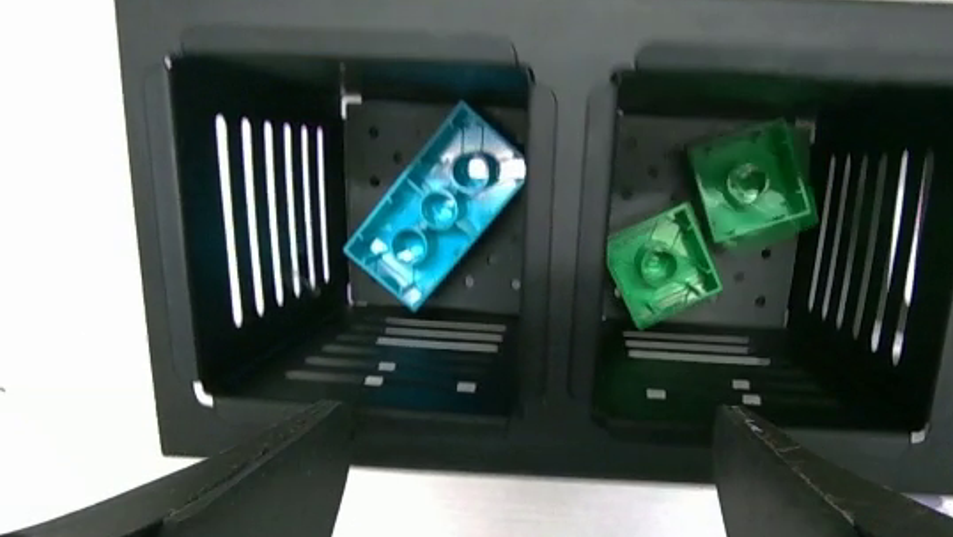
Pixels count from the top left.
### Looking from the camera, where would a wedge on the light blue lego seen at (466, 174) stop it from drifting sideways into the green lego seen at (659, 259), right or left?
right

### If the light blue lego seen at (466, 174) and the green lego seen at (659, 259) swapped places, on which side of the light blue lego seen at (466, 174) would the green lego seen at (659, 259) then be in the image, left or right?
left

### Trimming the picture strip by strip from its bottom, does the green lego seen at (659, 259) survive longer than the light blue lego seen at (466, 174)?
no

